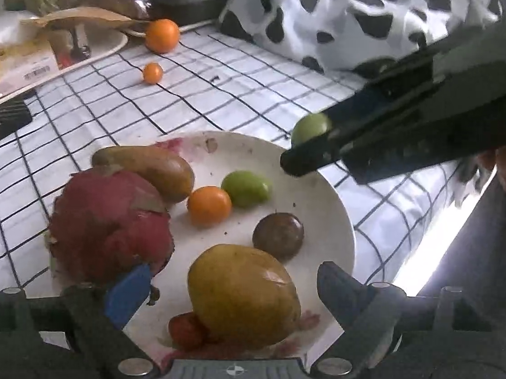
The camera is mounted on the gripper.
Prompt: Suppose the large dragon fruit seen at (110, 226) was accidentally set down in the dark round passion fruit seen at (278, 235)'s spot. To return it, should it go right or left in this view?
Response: Left

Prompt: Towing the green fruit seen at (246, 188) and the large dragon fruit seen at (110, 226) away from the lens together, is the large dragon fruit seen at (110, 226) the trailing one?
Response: Yes

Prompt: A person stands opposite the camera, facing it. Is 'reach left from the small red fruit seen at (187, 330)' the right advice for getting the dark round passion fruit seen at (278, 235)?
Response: Yes

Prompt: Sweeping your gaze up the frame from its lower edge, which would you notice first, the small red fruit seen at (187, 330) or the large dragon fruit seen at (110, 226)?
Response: The small red fruit

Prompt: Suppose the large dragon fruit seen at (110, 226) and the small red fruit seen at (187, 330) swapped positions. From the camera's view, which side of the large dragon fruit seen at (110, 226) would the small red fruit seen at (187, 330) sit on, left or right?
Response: Left

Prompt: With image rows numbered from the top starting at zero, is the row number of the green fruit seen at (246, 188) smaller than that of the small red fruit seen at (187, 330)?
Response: Yes

